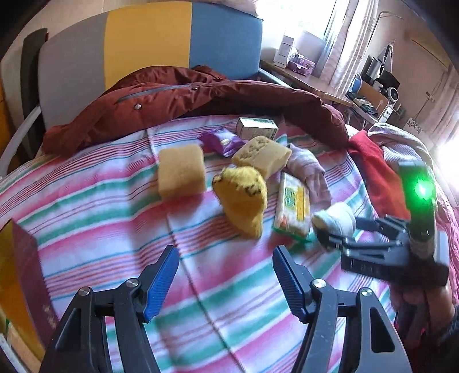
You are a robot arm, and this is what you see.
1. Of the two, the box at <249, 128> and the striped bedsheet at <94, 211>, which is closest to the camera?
The striped bedsheet
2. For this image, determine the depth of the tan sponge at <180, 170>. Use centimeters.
Roughly 19.1 centimeters
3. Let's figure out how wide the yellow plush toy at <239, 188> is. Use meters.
Roughly 0.048 meters
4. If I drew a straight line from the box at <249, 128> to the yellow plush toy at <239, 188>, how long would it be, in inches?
Roughly 6.7 inches
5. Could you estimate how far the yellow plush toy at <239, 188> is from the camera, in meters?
Roughly 0.159 meters
